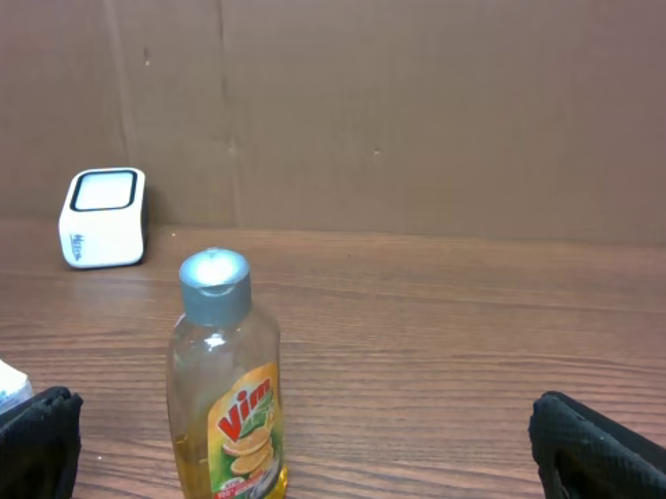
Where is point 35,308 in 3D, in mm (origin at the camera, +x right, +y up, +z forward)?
(-302, -60, 443)

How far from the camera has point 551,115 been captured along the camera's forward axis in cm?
55.2

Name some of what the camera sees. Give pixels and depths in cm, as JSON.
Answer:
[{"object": "yellow bottle", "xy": [225, 380], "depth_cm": 20.4}]

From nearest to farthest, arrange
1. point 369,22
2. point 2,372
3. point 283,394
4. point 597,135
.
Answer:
1. point 2,372
2. point 283,394
3. point 369,22
4. point 597,135

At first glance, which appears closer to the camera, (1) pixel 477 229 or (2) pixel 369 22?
(2) pixel 369 22

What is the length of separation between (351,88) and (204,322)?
431 mm

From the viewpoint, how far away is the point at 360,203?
2.029 feet

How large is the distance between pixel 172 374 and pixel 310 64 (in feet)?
1.443

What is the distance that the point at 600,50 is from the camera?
51.7 centimetres

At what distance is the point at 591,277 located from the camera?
1.747 feet

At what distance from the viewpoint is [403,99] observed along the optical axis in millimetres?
554

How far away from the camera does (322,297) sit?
48.1 cm

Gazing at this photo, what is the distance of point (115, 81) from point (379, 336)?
463mm

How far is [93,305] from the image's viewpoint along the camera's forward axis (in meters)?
0.452

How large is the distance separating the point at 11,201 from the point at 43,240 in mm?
130

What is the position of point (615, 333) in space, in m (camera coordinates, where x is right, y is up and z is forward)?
(0.269, -0.080, 0.437)

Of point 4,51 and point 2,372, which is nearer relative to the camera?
point 2,372

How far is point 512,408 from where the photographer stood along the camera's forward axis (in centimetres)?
34.5
